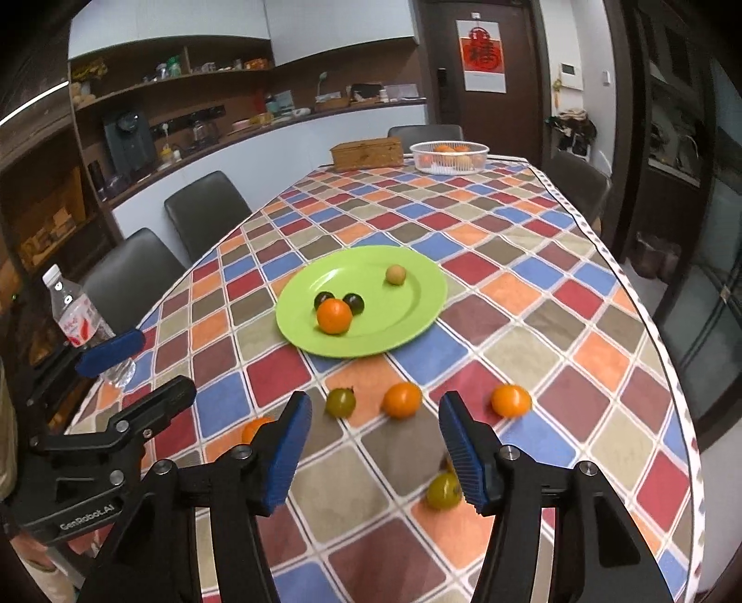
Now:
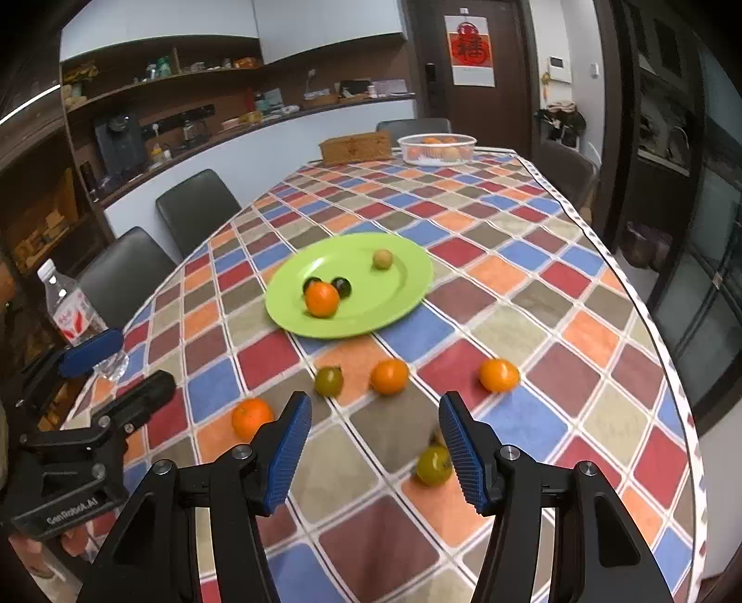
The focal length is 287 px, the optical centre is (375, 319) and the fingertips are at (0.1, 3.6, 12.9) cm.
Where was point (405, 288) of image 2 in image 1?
[419, 306]
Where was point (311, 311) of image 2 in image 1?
[323, 328]
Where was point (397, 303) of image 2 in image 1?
[411, 322]
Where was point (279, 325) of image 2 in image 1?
[290, 341]
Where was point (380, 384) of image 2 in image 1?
[392, 408]
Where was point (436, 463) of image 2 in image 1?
[447, 489]
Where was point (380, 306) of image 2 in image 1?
[394, 325]
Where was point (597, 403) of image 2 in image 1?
[605, 428]
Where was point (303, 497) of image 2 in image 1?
[314, 518]
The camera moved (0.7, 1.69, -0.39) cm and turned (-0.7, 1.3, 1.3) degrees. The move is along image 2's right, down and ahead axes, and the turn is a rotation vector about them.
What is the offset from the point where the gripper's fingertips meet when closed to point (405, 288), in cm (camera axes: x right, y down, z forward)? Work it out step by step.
In image 1: (419, 306)
Lens distortion: small
With the camera's turn undone = (419, 306) rotated by (0.7, -1.3, -1.3) degrees = (412, 302)
Disparity in y = 302 - 288 = 14 px
Pixels from centre = 302 - 319 = -17 px
Depth = (focal length * move down - pixels from centre * move ahead) / disparity = (287 * 1.69 - (-17) * (-0.39)) / 14 = (485.03 - 6.63) / 14 = 478.4 / 14 = 34.2 cm
Right of the camera = (x - centre x) * depth / focal length = (405 - 375) * 34.2 / 287 = 3.6 cm
Down from the camera = (y - centre y) * depth / focal length = (288 - 319) * 34.2 / 287 = -3.7 cm
Offset = (right, down, depth) - fingertips = (3.6, -3.7, 34.2) - (0.1, 3.6, 12.9) = (3.5, -7.3, 21.3) cm
Between the fingers? no
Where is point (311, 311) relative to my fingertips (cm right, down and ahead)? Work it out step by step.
In image 1: (323, 328)
Lens distortion: small
With the camera's turn undone = (323, 328) rotated by (0.7, -1.3, -1.3) degrees = (316, 326)
Disparity in y = 326 - 311 = 15 px
Pixels from centre = 326 - 319 = 7 px
Depth = (focal length * move down - pixels from centre * move ahead) / disparity = (287 * 1.69 - 7 * (-0.39)) / 15 = (485.03 - (-2.73)) / 15 = 487.76 / 15 = 32.5 cm
Right of the camera ~ -7.4 cm
Down from the camera ~ -0.9 cm
Offset = (right, down, depth) - fingertips = (-7.4, -0.9, 32.5) - (0.1, 3.6, 12.9) = (-7.5, -4.5, 19.6) cm
Between the fingers? no
